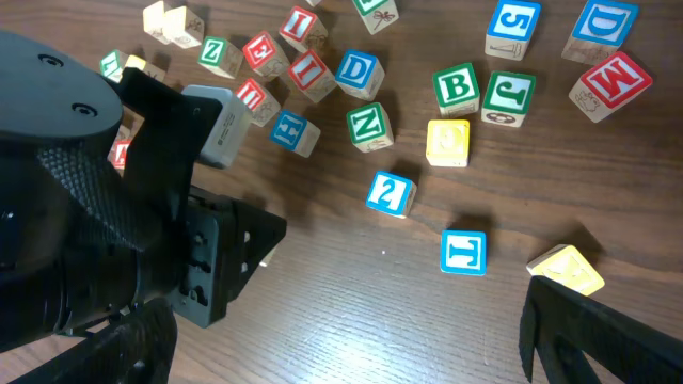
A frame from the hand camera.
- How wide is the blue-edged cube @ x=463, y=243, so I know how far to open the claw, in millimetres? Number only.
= 30
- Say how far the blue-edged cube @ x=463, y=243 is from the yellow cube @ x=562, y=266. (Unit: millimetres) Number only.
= 62
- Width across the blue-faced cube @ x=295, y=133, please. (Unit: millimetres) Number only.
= 41
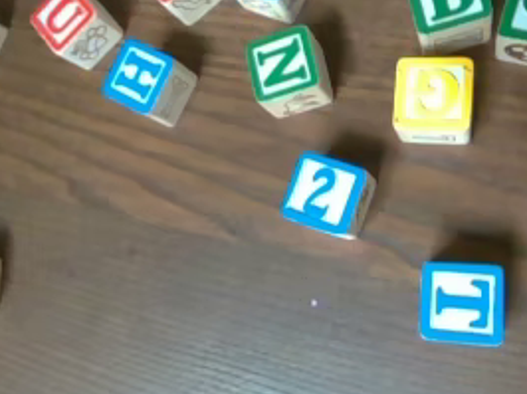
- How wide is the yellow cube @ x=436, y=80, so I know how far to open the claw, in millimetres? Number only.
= 30
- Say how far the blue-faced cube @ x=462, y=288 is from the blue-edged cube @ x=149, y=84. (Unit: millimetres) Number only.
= 166
